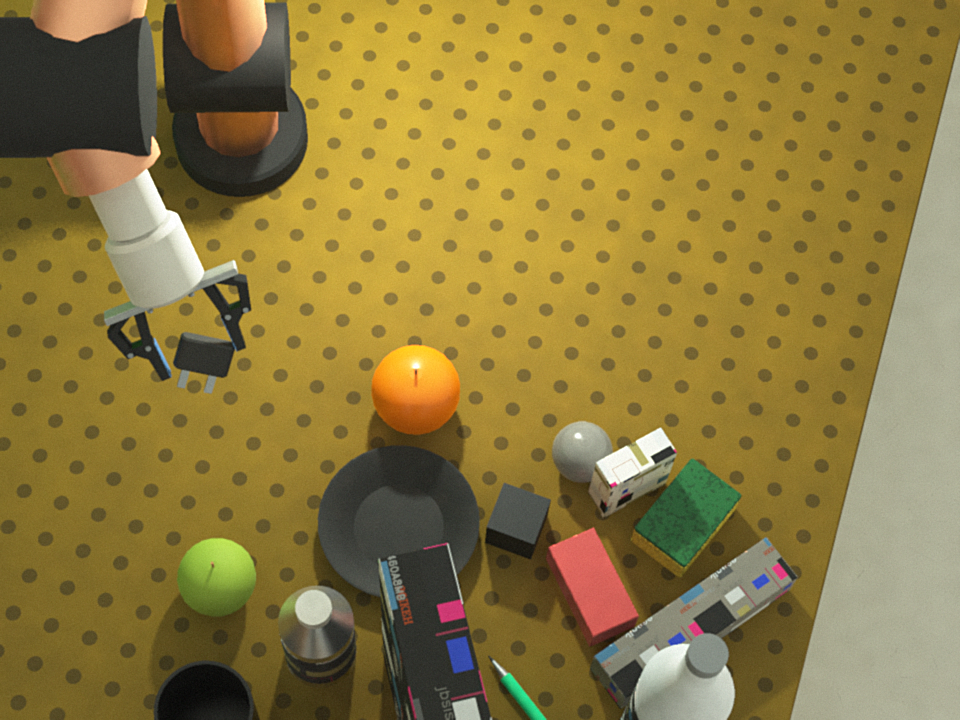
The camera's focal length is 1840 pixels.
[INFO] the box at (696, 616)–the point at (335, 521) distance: 1.1 ft
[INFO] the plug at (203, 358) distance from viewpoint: 4.8 ft
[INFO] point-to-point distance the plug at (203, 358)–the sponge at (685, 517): 1.6 ft
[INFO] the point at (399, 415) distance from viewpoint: 5.6 ft
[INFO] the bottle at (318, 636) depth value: 5.1 ft
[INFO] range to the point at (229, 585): 5.3 ft
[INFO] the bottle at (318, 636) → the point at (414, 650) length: 0.6 ft
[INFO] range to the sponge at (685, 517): 5.5 ft
